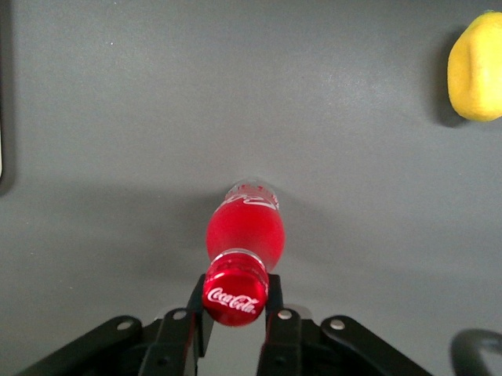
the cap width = 2.6 cm
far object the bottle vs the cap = the bottle
